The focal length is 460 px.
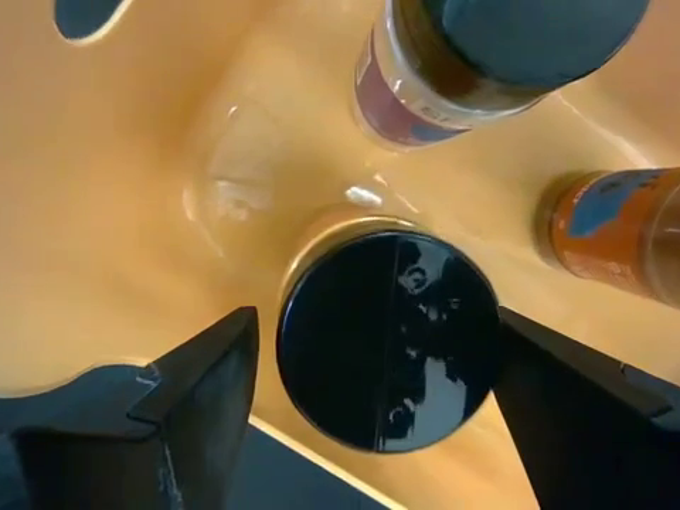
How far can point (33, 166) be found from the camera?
100 millimetres

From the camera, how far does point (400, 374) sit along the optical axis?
9.8 centimetres

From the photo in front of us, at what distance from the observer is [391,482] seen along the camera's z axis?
0.151 meters

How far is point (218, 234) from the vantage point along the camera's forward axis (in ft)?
0.591

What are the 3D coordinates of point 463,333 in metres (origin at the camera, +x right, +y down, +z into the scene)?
(0.026, 0.016, 0.097)

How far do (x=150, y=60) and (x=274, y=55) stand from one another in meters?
0.060

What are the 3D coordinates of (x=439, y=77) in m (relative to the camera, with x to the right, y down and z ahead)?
(0.020, -0.036, 0.094)

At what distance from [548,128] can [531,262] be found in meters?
0.056

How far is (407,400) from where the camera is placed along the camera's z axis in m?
0.098

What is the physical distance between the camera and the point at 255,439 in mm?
206

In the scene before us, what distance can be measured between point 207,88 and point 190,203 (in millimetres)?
43

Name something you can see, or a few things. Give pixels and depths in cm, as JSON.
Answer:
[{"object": "upright black-lidded spice jar", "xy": [386, 340], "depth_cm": 9.7}]

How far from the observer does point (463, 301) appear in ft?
0.316

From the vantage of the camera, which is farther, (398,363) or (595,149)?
(595,149)

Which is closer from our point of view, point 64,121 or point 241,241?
point 64,121

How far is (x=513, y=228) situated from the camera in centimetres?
19.5

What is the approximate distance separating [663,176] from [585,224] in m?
0.027

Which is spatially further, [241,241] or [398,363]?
[241,241]
